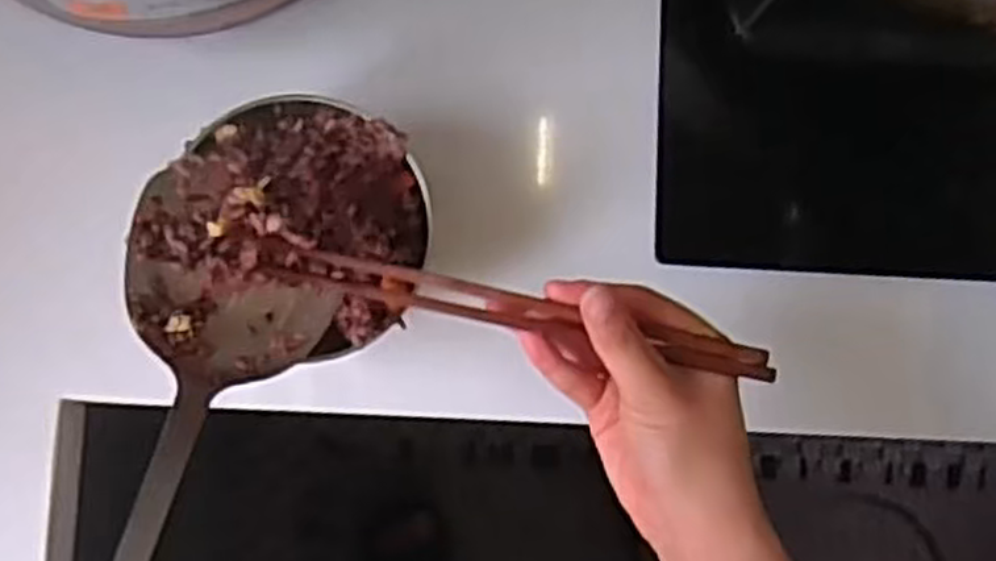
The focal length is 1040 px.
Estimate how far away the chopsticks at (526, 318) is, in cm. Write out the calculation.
Edge pixels: (275, 264), (773, 370)
Physical size ≈ 23.3 cm
Size in pixels = √((773 − 275)² + (370 − 264)²) = 509 px
Depth = focal length × physical size ÷ size in pixels = 1040 × 23.3 ÷ 509 = 47.6 cm
